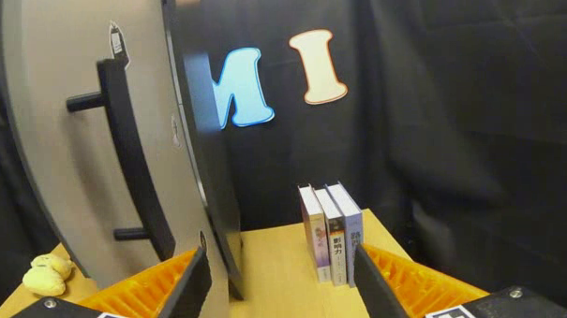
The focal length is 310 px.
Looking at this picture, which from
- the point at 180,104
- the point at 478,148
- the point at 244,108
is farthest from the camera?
the point at 244,108

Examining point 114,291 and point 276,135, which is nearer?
point 114,291

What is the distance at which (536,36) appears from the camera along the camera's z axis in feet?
1.549

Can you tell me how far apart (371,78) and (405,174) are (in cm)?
42.8

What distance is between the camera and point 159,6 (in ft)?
1.233

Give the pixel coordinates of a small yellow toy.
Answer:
(48, 275)

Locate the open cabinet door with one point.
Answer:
(89, 80)

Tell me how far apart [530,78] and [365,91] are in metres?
0.619

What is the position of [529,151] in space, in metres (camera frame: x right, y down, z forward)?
(0.618, 0.003, 0.596)

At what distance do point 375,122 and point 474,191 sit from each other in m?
0.474

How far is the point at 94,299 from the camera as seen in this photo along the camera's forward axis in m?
0.088

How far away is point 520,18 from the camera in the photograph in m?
0.495

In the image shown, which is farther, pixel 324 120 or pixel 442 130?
pixel 324 120

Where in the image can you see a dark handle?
[133, 155]

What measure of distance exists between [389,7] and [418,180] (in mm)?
722

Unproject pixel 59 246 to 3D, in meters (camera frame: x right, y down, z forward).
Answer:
(-0.796, 0.397, 0.851)

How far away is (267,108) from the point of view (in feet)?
3.516

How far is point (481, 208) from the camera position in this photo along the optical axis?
0.790 m

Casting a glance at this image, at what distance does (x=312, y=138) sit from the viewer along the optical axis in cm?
110.3

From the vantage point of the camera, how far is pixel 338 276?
0.644 metres
